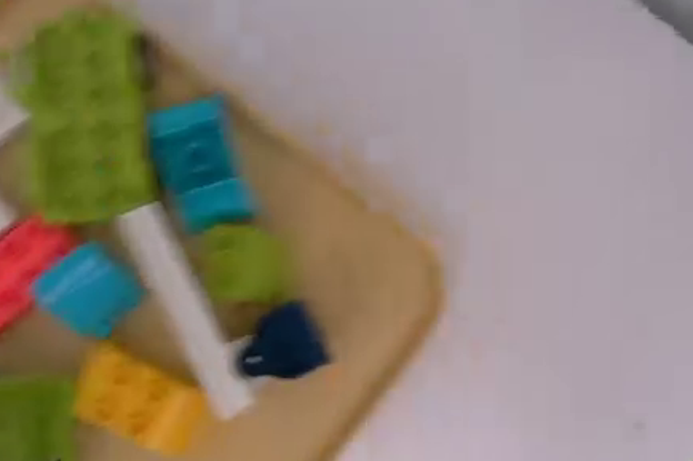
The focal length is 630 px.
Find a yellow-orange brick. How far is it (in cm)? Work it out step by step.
Location: (141, 397)
Endpoints: (80, 373), (199, 435)
Apparent size = sqrt((199 - 80)^2 + (435 - 373)^2) = 134 px
Physical size: about 6.1 cm
Distance from the camera = focal length * physical size / apparent size = 630 * 6.1 / 134 = 28.7 cm
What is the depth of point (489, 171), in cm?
31.9
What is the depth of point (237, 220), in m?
0.293
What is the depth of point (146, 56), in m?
0.304
